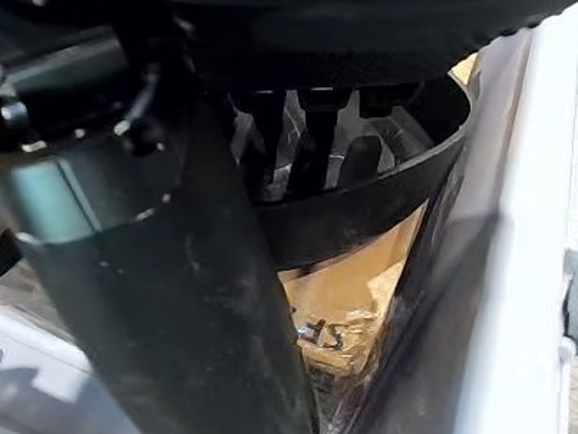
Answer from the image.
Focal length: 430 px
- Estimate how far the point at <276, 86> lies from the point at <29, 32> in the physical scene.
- 3.4 cm
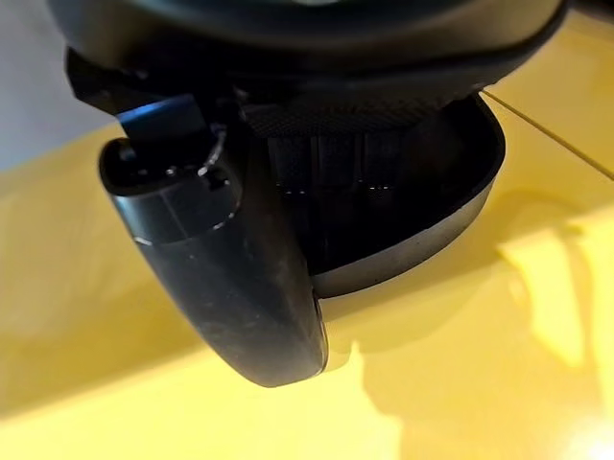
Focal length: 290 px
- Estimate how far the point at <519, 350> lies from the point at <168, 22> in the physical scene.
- 15.2 cm
